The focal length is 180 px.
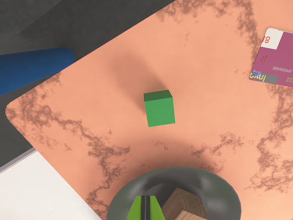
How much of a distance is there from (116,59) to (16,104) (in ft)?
0.413

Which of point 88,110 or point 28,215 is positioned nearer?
point 88,110

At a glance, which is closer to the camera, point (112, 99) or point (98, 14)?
point (112, 99)

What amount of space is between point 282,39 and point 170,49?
11.6 cm

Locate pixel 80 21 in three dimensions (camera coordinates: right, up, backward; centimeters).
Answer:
(-28.4, 37.6, -78.6)

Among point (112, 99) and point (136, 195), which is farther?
point (136, 195)

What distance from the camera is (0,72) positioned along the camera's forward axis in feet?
1.298

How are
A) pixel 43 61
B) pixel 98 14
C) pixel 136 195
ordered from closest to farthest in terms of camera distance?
pixel 136 195, pixel 43 61, pixel 98 14

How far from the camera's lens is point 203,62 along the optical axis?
0.198m

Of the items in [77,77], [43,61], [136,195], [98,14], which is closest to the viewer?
[77,77]

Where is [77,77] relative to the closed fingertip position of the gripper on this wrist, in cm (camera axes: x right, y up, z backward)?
(-7.4, 9.1, -8.5)

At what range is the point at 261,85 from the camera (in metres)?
0.209

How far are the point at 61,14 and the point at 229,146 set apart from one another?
83.9 cm

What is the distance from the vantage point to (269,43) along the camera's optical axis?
19.2 centimetres

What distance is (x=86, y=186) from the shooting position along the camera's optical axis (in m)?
0.255

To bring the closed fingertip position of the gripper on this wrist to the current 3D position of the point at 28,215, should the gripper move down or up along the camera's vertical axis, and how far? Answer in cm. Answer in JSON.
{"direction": "down", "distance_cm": 10.0}

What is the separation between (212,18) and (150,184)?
210 millimetres

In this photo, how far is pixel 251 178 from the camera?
25.9 centimetres

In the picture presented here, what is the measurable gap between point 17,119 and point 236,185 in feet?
0.982

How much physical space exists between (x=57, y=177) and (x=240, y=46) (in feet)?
0.901

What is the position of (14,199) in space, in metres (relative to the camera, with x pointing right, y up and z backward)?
(-0.186, -0.127, -0.260)

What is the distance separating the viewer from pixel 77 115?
0.215 metres

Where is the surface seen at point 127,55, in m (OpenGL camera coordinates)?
(-0.020, 0.057, -0.192)

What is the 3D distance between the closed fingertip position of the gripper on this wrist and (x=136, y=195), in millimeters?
151

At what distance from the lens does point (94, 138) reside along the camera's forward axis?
227 mm

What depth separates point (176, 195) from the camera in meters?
0.249
